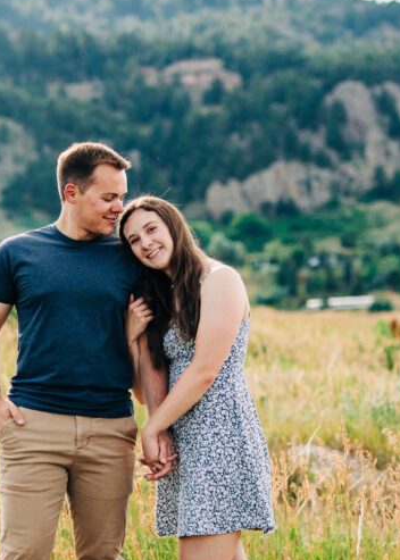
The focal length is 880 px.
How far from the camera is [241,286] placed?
3.45 meters

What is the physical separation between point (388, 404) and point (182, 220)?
4.90m

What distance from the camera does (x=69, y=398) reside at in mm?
3562

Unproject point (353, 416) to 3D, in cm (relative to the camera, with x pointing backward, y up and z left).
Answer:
(-783, -119, -134)

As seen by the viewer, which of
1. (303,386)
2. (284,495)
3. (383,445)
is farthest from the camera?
(303,386)

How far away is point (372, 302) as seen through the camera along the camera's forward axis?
59.9 metres

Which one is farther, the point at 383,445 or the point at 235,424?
the point at 383,445

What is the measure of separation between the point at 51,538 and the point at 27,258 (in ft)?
3.72

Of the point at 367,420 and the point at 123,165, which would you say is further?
the point at 367,420

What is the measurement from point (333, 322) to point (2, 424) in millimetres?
22028

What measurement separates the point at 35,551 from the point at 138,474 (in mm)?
1969

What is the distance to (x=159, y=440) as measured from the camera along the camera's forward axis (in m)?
3.51

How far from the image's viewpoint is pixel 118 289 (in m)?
3.64

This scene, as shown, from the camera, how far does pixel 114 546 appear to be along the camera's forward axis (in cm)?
369

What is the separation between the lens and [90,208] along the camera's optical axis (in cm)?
361

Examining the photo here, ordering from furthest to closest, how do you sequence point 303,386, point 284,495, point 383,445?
1. point 303,386
2. point 383,445
3. point 284,495

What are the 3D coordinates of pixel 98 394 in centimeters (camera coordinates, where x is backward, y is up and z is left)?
(-360, -47, 42)

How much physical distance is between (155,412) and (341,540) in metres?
1.63

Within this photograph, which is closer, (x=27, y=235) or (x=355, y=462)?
(x=27, y=235)

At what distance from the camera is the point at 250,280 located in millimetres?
76845

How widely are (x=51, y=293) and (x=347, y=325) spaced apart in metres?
20.4

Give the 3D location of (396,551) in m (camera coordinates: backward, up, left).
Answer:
(-4.36, -1.32, -0.94)

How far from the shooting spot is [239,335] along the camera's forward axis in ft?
11.8
